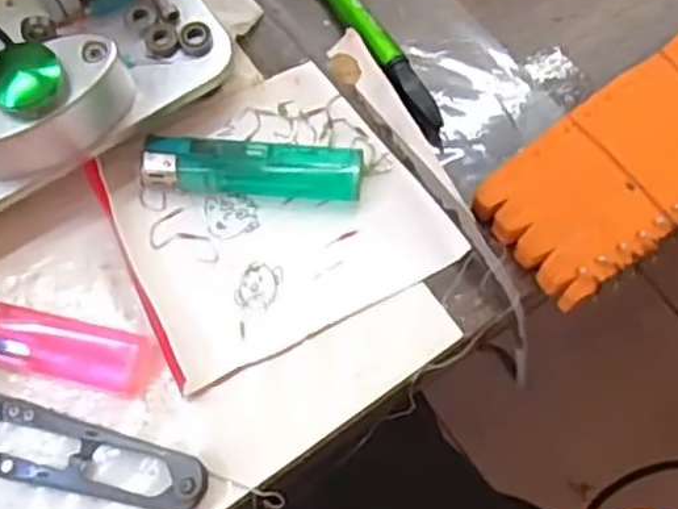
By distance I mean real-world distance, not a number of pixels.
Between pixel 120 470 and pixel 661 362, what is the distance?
0.83m

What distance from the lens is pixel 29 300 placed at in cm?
28.1

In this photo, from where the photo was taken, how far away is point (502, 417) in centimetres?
90.2

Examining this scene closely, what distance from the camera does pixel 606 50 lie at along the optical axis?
0.31m

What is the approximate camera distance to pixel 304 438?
26.3cm

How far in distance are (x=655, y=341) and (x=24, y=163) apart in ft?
2.79

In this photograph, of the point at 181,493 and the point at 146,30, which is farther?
the point at 146,30

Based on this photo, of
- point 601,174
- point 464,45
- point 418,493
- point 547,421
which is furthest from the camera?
point 547,421

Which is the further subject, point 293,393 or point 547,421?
point 547,421

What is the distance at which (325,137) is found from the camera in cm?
29.8

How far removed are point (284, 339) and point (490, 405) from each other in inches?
26.22

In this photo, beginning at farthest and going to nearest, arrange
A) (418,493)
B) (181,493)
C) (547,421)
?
1. (547,421)
2. (418,493)
3. (181,493)

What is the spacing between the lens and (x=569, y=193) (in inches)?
10.84

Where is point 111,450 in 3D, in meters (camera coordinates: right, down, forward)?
(-0.073, 0.062, 0.265)

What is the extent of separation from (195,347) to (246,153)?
7.0 centimetres

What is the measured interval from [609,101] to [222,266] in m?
0.15

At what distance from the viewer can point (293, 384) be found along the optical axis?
0.882 ft

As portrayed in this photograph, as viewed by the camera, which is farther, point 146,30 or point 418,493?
point 418,493

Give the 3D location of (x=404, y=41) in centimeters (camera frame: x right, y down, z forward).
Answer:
(2.5, -8.3, 31.5)

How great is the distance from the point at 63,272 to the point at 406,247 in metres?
0.12

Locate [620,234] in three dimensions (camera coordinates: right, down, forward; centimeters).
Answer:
(9.4, -0.7, 27.2)

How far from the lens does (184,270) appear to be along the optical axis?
0.931 feet

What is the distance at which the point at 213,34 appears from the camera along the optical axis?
291mm
